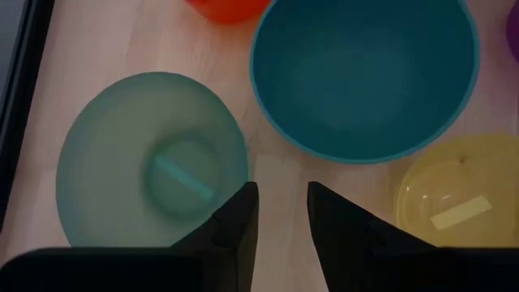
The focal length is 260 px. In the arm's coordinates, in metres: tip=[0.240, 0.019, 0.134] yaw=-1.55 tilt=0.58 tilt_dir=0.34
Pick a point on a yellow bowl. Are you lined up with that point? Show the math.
Yellow bowl: at (456, 209)
Where the gripper would land: (303, 197)
Offset right in the image ≈ 0.126 m
Offset up in the image ≈ -0.011 m
Image right, in the arm's axes = (cos(yaw), sin(yaw)) = (cos(-1.55), sin(-1.55)) = (0.021, -1.000)
Image up, in the arm's axes = (-sin(yaw), cos(yaw)) = (1.000, 0.021)
Move = offset right × image right + offset up × image up = 0.126 × (0.021, -1.000) + (-0.011) × (1.000, 0.021) = (-0.008, -0.126) m
Target = tip + move = (0.240, 0.019) + (-0.008, -0.126) = (0.232, -0.107) m
Distance to move = √((-0.008)² + (-0.126)²) = 0.126 m
Lined up (within 0.02 m)? 0.126 ≥ 0.02, so no
